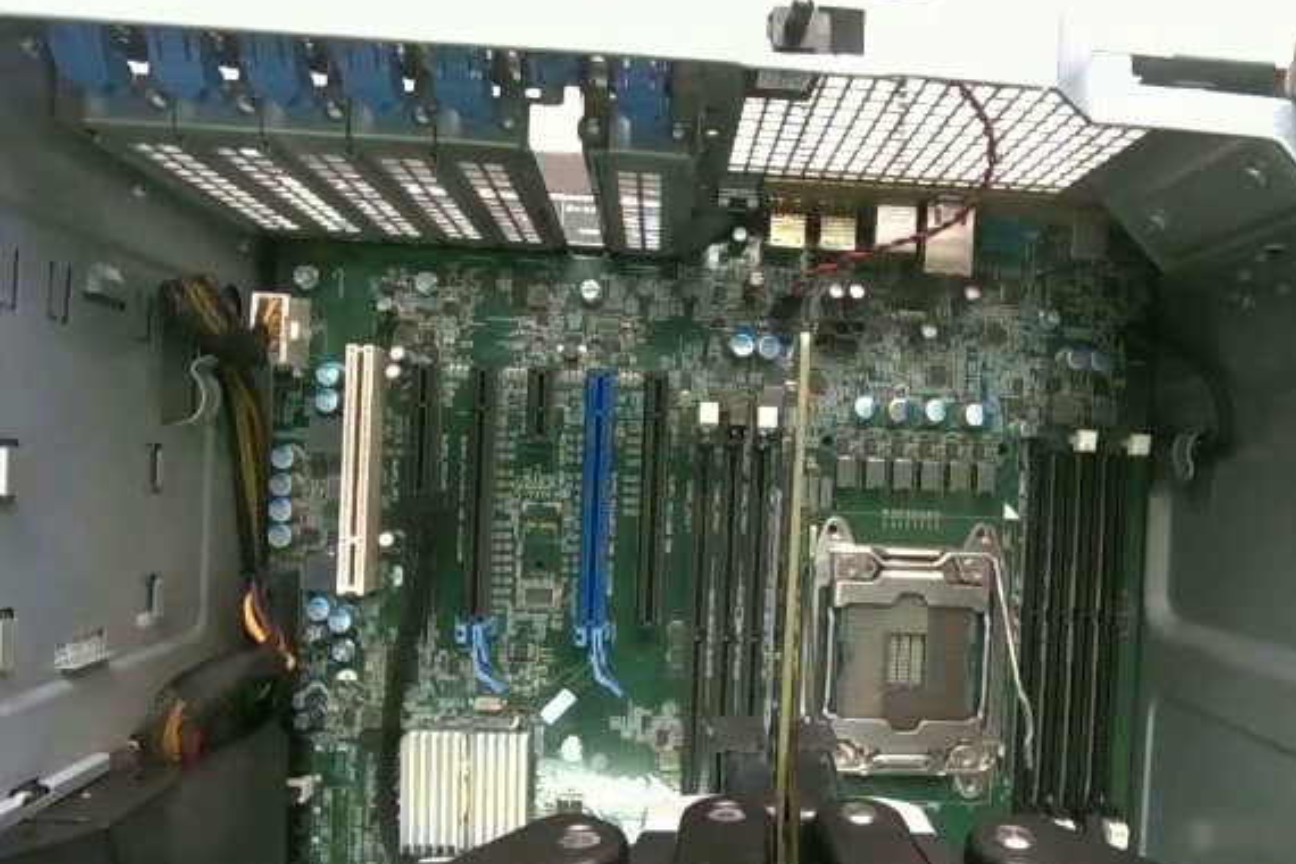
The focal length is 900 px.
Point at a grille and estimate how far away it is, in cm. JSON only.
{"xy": [910, 133], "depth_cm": 24.9}
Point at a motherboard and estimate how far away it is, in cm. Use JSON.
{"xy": [535, 599], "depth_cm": 32.5}
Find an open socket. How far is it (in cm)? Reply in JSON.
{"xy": [903, 655], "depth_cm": 33.2}
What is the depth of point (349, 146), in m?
0.22
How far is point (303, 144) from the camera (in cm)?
22.0
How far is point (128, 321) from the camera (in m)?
0.24
